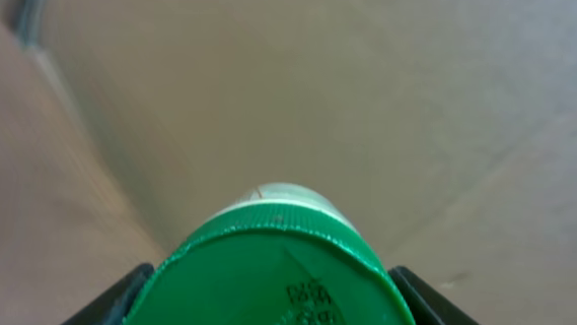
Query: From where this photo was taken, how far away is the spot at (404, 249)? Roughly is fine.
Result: about 261 millimetres
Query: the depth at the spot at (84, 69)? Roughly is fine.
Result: about 461 millimetres
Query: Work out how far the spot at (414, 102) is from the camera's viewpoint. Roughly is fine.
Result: about 249 millimetres
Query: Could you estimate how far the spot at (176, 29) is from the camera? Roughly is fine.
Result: about 364 millimetres
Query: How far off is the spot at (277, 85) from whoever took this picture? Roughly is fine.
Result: about 306 millimetres
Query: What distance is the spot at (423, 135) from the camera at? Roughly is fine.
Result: about 247 millimetres
